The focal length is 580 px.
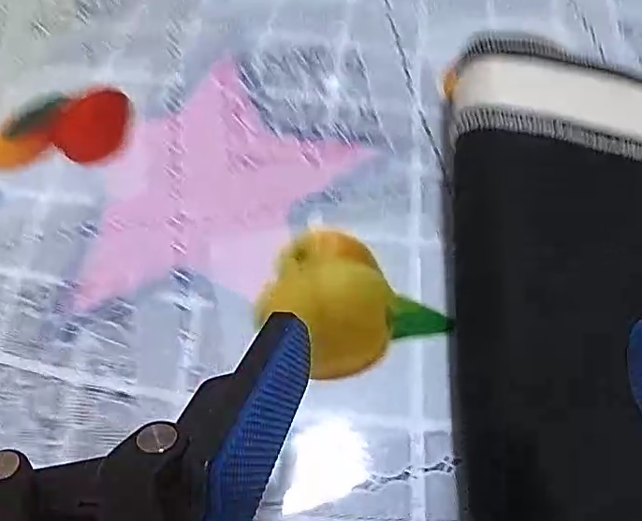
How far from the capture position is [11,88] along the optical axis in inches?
11.02

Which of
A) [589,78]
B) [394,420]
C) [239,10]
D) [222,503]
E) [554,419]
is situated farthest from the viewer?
[239,10]

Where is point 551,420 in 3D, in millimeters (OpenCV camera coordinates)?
(73, 55, 176)

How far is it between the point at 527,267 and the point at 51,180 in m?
0.214

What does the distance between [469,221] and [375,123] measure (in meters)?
0.081

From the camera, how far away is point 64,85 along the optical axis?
28.1 cm

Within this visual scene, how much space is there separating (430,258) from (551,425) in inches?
3.49

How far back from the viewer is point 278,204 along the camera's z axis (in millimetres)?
248

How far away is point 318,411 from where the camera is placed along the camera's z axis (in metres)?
0.205

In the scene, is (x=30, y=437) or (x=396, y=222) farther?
(x=396, y=222)

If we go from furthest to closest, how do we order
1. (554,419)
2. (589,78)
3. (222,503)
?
(589,78) → (554,419) → (222,503)

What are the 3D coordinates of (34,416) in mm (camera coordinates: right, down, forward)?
(-114, 62, 199)

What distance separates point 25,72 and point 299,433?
0.242 meters

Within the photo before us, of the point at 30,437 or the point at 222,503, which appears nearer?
the point at 222,503

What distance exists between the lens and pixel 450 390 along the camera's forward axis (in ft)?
0.684

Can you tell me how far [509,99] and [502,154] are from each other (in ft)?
0.104

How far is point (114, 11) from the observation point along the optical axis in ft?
1.009

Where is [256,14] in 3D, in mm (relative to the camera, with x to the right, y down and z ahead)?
(-42, -137, 307)

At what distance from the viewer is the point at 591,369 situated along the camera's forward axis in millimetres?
185

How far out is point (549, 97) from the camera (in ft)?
0.759

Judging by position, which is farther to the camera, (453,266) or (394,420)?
(453,266)

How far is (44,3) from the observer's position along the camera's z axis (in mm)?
310

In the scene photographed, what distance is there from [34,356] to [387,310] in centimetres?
14.5
